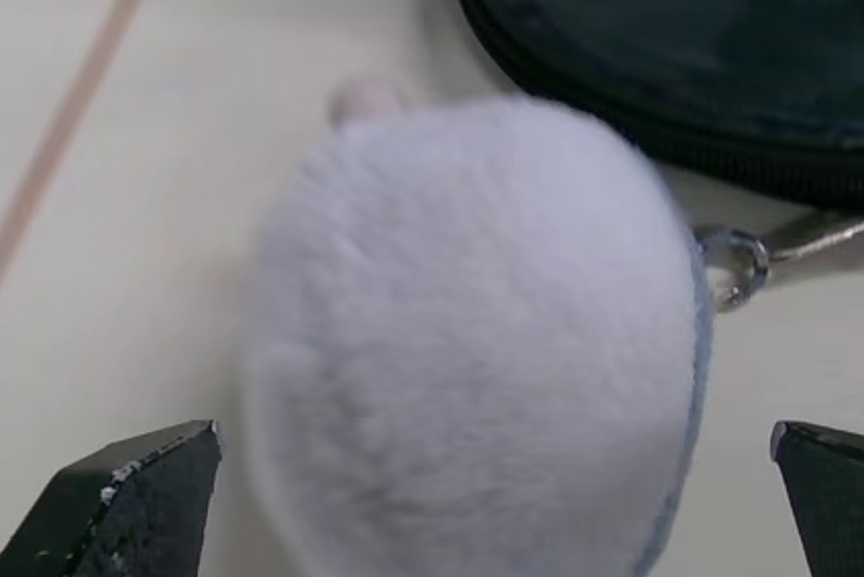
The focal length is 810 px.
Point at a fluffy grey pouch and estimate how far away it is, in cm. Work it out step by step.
Pixel: (467, 363)
Edge pixels: (240, 385), (690, 465)
Span in the image = sqrt((690 - 240)^2 + (465 - 385)^2) = 457 px
True span ≈ 5.8 cm
Depth = focal length * true span / span in the image = 810 * 5.8 / 457 = 10.3 cm
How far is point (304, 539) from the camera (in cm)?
10.3
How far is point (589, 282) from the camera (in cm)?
9.7
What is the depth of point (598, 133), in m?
0.112
